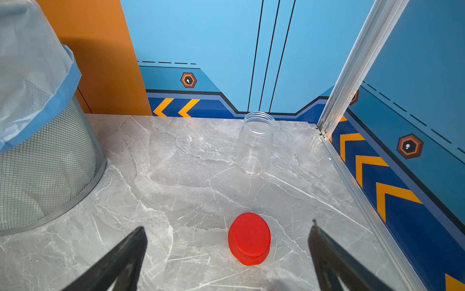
Q1. Operator check: the pale plastic bag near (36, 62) left or right of TCP? Tell me briefly.
A1. Left, that's it.

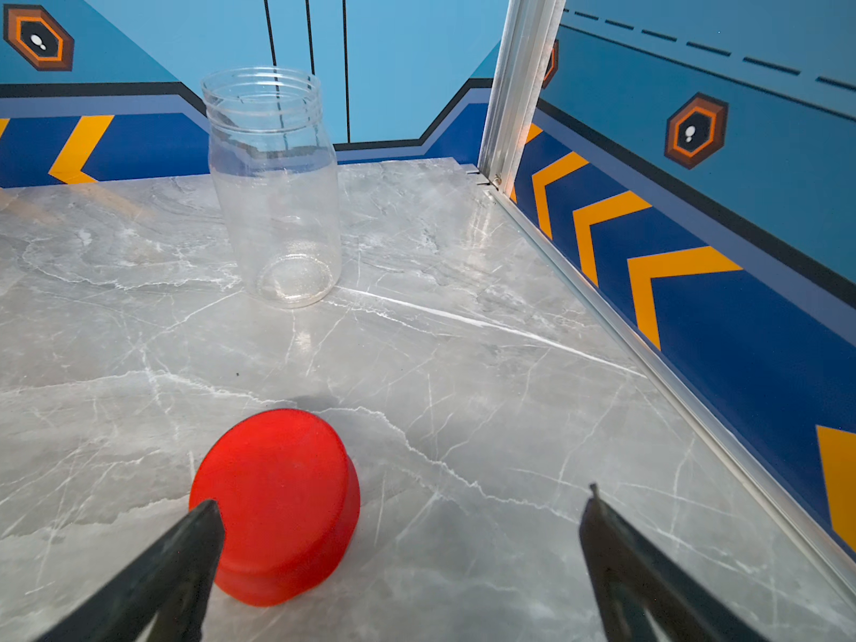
Q2. Operator check: the jar left or right of TCP? Tell me briefly.
A2. Left, that's it.

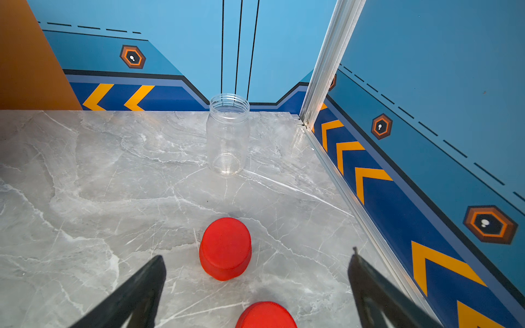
Q3. Operator check: the jar left or right of TCP? Tell me briefly.
A3. Left, that's it.

